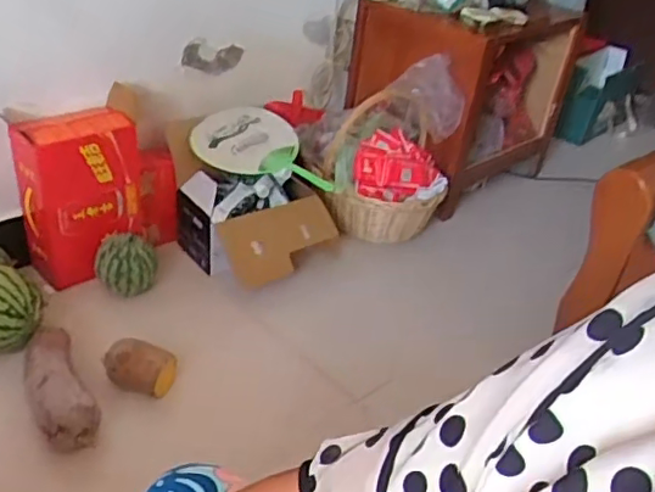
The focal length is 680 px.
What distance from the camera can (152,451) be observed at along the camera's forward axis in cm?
119.6

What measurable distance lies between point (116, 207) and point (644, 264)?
40.91 inches

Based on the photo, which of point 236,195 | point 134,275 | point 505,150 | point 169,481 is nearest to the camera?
point 169,481

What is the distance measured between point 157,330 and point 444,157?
86.8cm

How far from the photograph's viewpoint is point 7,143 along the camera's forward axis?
1.316 meters

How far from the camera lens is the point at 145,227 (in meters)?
1.490

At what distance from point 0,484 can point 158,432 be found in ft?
0.856

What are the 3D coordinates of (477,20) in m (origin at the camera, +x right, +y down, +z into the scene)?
(0.405, -0.608, 1.826)

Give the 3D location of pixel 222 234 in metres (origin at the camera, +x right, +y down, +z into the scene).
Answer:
(-0.238, -0.026, 1.532)

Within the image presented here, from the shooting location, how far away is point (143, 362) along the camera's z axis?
119.5 centimetres

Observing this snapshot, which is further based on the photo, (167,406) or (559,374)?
(167,406)

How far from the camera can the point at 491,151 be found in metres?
2.084

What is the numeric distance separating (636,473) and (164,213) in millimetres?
1372

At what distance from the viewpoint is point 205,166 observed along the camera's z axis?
152.7cm

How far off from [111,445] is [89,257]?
0.450 meters

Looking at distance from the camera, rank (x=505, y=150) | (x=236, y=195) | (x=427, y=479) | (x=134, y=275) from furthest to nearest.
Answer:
(x=505, y=150), (x=236, y=195), (x=134, y=275), (x=427, y=479)

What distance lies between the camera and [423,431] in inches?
14.90

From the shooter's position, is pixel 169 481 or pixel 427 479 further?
pixel 169 481

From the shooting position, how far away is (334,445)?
430 mm

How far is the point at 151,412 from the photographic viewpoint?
3.996 ft

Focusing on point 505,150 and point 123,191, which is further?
point 505,150

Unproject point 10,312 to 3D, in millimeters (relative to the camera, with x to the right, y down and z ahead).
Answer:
(-563, 118, 1203)

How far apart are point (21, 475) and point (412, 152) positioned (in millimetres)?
1153
